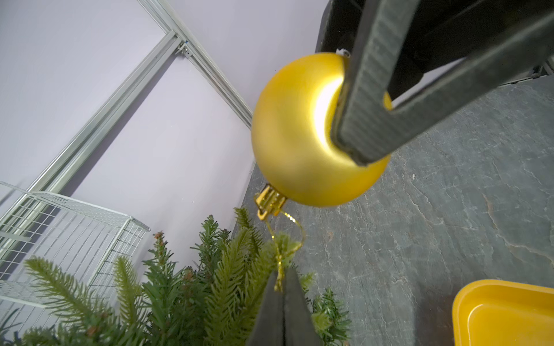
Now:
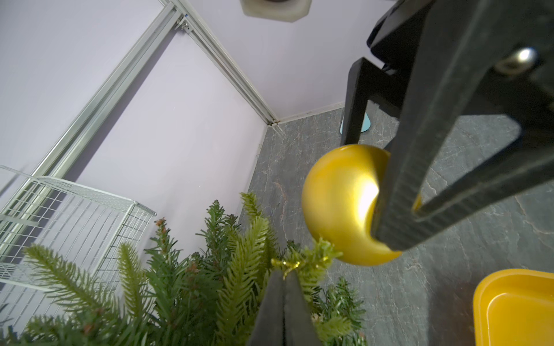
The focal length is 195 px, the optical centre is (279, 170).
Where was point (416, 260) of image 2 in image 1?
[402, 274]
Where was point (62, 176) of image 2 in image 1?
[59, 192]
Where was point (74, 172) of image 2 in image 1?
[70, 188]
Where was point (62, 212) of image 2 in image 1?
[54, 228]
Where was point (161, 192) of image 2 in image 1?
[154, 208]
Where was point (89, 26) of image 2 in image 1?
[94, 51]
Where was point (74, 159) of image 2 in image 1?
[71, 175]
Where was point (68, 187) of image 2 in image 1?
[64, 202]
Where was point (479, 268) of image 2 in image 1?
[459, 280]
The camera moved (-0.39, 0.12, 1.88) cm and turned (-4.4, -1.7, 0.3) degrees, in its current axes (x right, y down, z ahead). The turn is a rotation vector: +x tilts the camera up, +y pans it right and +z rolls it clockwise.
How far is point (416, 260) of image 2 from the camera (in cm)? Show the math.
Match in image 1: (402, 274)
Lens distortion: small, but non-square pixels can throw off triangulation
Depth: about 31.2 cm
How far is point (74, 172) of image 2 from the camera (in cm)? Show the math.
Match in image 1: (70, 188)
Lens distortion: small
Corrected for the turn = (70, 188) rotated by (4.4, 1.7, -0.3) degrees = (83, 174)
Parallax in x = 83 - 74 = 9 px, too small to triangulate
Depth: about 33.2 cm
